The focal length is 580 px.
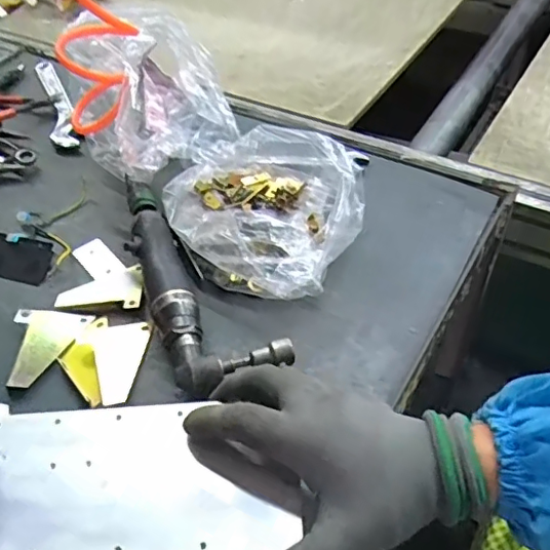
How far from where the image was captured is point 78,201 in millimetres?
654

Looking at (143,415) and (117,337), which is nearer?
(143,415)

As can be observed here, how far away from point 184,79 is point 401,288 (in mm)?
378

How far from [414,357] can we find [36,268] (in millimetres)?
371

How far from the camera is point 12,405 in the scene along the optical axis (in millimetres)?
474

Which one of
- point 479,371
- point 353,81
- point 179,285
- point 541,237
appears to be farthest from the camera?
point 479,371

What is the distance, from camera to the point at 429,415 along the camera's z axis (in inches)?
13.45

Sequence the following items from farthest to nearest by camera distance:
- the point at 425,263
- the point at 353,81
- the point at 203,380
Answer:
the point at 353,81, the point at 425,263, the point at 203,380

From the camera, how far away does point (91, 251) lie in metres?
0.596

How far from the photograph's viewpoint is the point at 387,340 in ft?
1.649

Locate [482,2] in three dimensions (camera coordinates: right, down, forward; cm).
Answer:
(39.7, -52.0, 110.9)

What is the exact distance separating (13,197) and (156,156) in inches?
7.49

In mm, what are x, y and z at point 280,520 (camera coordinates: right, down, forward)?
(3, 134, 316)

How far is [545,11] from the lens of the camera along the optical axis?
1062mm

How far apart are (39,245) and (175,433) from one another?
32.5 centimetres

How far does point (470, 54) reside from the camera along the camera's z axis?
49.13 inches

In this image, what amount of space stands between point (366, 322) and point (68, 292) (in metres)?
0.281

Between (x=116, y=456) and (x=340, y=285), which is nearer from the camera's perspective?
(x=116, y=456)

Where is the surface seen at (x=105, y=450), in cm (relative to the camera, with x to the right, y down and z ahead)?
(-10.5, 10.9, 35.9)

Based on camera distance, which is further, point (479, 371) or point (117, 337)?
point (479, 371)

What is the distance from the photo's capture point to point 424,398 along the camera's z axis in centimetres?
87.2

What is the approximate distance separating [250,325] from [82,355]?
0.486 ft

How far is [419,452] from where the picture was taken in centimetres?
31.2
